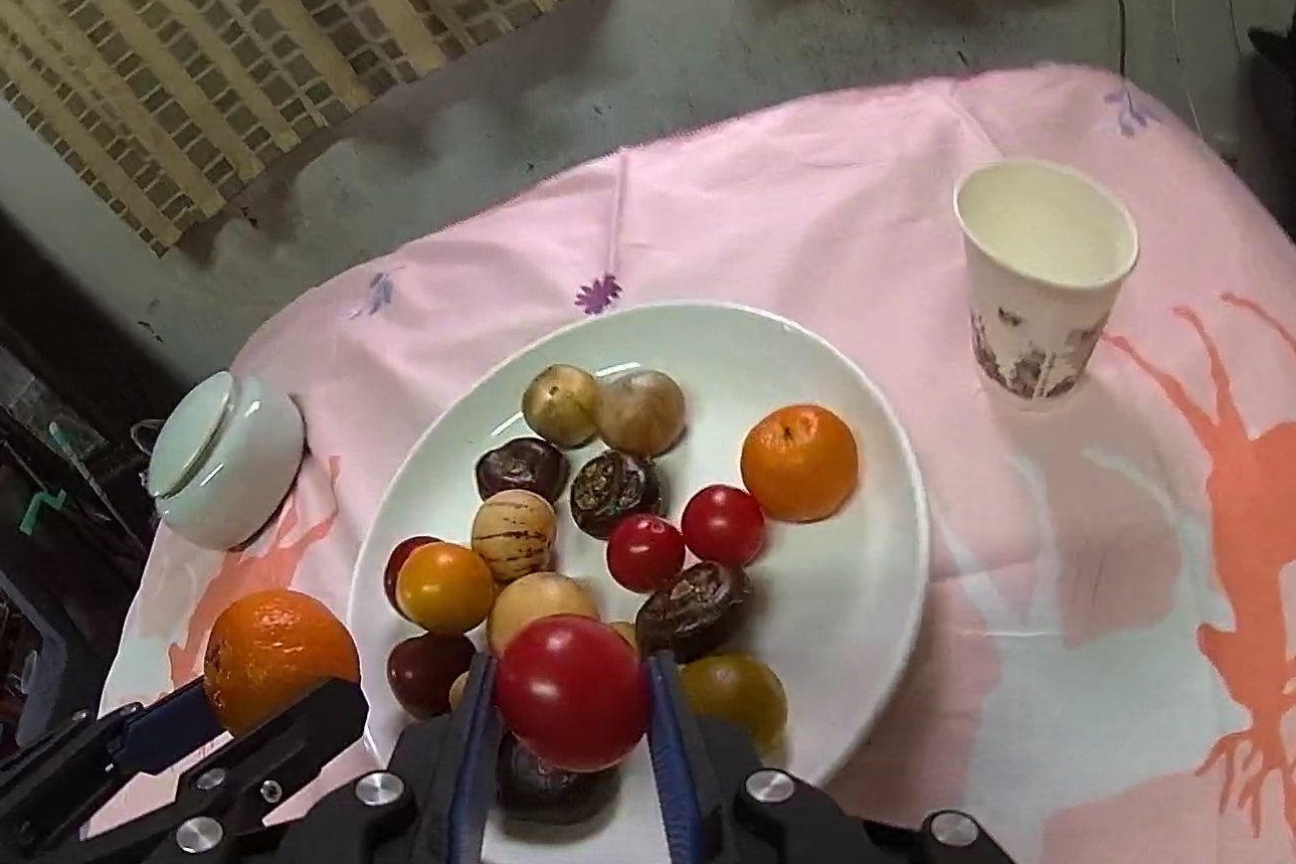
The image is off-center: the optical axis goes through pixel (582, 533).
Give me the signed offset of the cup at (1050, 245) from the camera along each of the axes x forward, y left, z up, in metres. (0.171, -0.184, 0.105)
